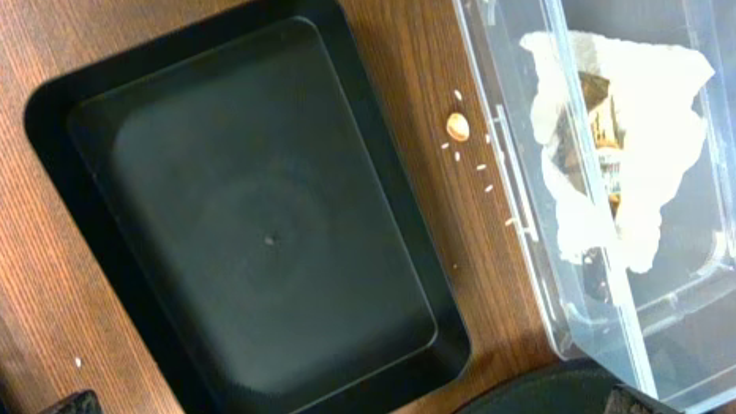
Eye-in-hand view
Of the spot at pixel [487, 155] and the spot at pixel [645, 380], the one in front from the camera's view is the spot at pixel [645, 380].
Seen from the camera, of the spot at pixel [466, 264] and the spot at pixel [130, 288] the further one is the spot at pixel [466, 264].
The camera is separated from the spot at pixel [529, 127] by 13.8 in.
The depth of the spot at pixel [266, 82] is 13.1 in.
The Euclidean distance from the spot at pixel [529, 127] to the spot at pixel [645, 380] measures 6.9 in.
